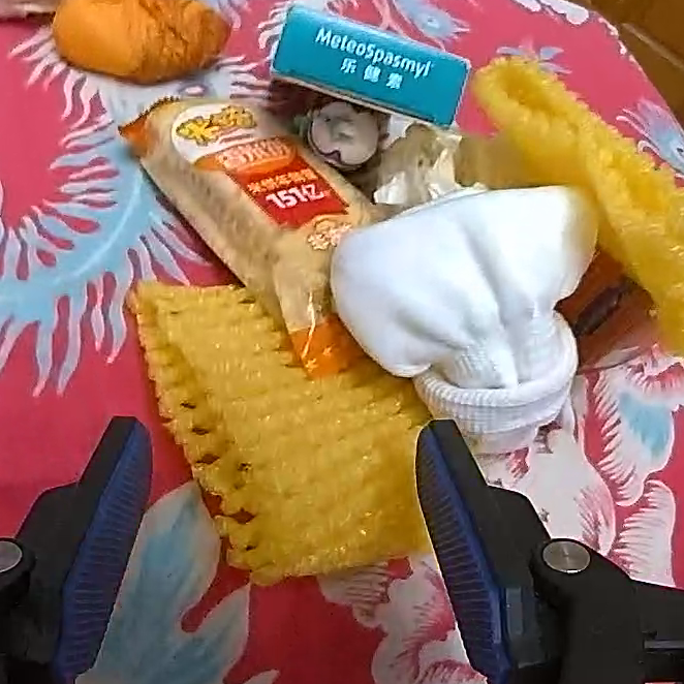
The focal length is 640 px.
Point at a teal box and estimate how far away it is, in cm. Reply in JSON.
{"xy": [372, 65], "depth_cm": 15.3}
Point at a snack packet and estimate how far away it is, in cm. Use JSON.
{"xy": [263, 203], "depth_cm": 16.5}
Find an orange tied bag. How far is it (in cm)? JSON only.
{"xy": [145, 17], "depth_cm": 20.8}
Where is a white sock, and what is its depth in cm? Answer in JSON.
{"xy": [470, 285], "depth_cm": 12.9}
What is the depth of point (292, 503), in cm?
11.6
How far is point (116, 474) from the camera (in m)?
0.097
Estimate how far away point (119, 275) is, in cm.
17.3
